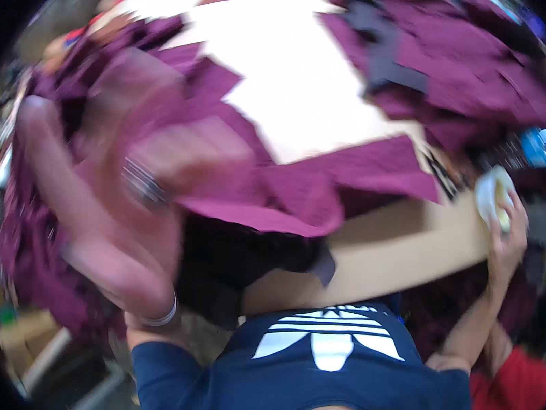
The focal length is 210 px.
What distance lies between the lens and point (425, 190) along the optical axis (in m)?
0.220

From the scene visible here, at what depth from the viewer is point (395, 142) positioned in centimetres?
26.2

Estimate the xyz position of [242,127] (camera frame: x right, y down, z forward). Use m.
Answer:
(-0.041, -0.102, 0.261)

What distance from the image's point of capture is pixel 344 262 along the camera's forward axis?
0.850 feet

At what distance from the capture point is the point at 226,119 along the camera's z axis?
26.1cm

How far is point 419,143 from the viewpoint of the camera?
261 millimetres

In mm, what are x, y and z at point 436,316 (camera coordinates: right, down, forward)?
(548, 374, 465)

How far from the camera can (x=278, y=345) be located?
0.631 feet

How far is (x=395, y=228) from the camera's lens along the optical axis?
255mm

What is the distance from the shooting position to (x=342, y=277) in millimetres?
260

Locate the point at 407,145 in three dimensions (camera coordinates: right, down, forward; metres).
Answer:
(0.200, -0.093, 0.259)

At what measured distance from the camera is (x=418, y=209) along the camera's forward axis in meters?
0.252
